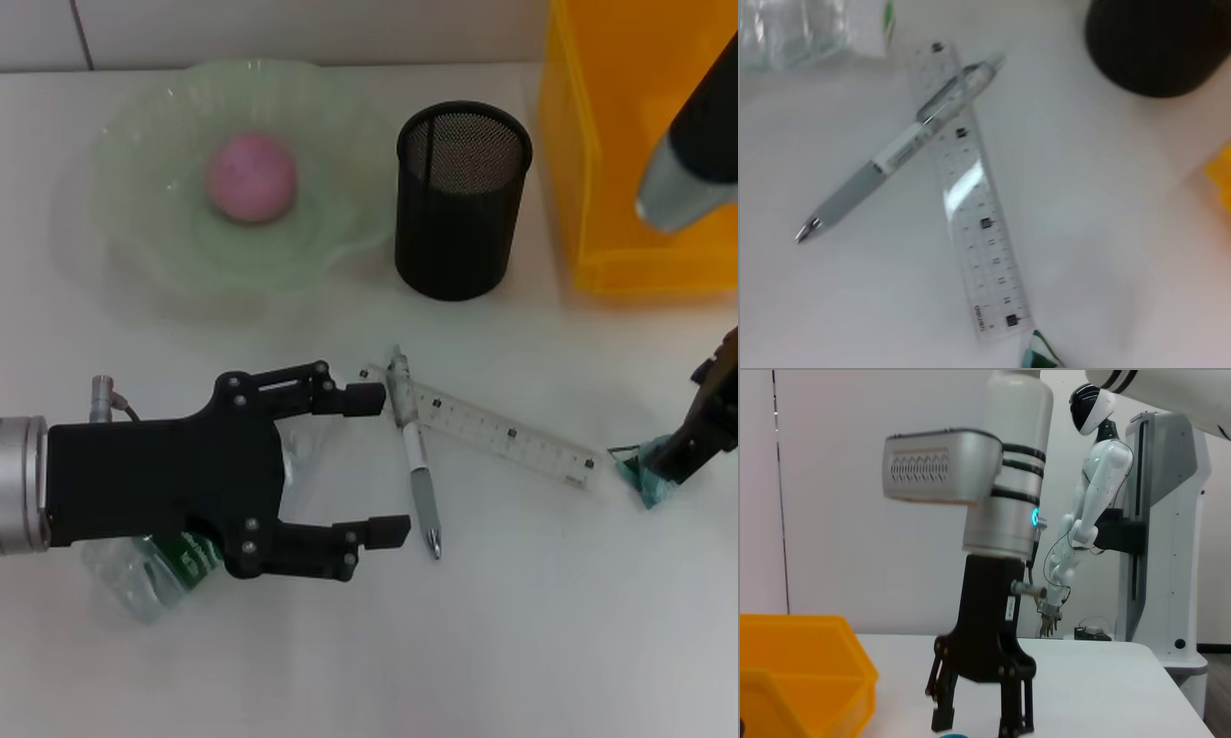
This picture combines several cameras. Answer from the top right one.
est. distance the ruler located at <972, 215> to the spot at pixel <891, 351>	7.7 cm
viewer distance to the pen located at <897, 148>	24.4 cm
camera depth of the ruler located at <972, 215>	24.3 cm
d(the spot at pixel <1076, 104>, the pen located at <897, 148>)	10.1 cm
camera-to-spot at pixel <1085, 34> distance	27.2 cm
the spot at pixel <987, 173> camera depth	24.9 cm
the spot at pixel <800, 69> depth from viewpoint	26.4 cm
